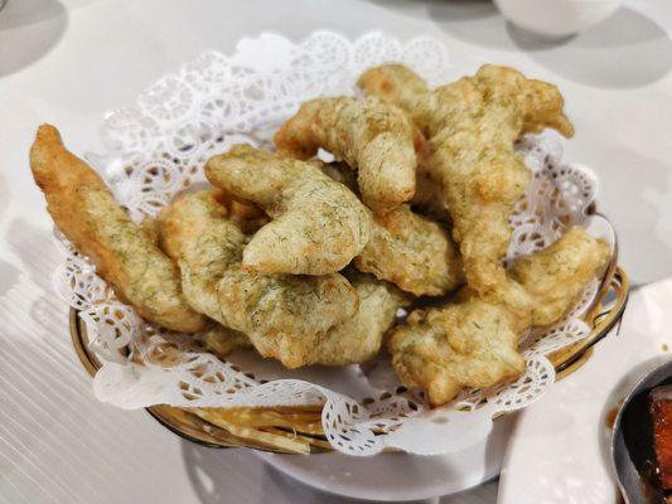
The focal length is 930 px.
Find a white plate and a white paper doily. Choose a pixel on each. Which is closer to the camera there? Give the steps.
White plate: pixel (399, 470), depth ~ 34.8 cm
White paper doily: pixel (251, 115), depth ~ 42.2 cm
Depths: 34.8 < 42.2
Closer: white plate
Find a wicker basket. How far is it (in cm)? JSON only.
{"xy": [315, 439], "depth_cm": 31.7}
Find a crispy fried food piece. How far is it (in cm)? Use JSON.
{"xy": [475, 156], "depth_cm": 35.4}
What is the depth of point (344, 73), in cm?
43.7
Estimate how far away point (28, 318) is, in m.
0.397
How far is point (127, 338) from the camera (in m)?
0.338
